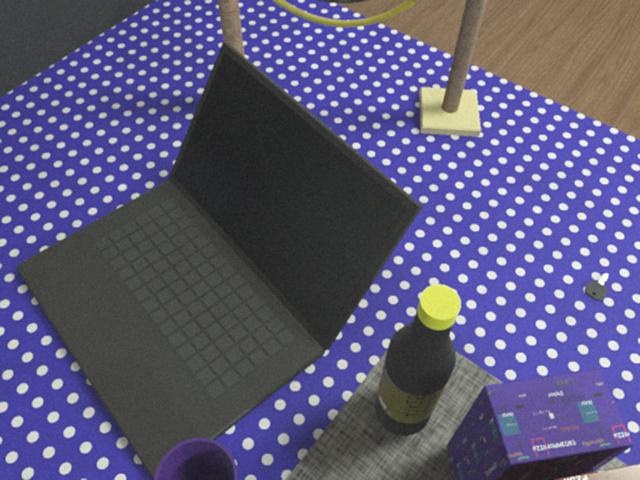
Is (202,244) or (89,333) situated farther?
(202,244)

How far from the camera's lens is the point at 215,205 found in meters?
0.746

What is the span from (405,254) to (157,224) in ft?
1.044

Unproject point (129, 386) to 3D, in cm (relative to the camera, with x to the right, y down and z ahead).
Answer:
(-20.4, 15.7, 63.2)

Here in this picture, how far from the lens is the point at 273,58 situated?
968 mm

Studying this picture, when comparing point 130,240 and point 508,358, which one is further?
point 130,240

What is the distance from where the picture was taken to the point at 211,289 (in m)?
0.702

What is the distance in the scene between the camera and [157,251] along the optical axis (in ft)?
2.400

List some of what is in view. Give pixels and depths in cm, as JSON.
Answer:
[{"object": "box", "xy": [539, 429], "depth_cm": 45.5}, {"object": "laptop", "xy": [222, 265], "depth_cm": 72.1}]

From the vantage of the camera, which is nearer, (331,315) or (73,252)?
(331,315)

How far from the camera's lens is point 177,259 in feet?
2.379

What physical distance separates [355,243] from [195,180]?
26.0 centimetres

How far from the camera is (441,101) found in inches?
35.06

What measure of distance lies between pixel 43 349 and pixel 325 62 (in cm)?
60.1

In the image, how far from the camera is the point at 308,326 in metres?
0.670

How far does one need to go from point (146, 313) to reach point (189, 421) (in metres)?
0.141

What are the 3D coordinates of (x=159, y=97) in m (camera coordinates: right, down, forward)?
(-0.247, -0.220, 0.912)

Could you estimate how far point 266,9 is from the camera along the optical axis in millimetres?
1046
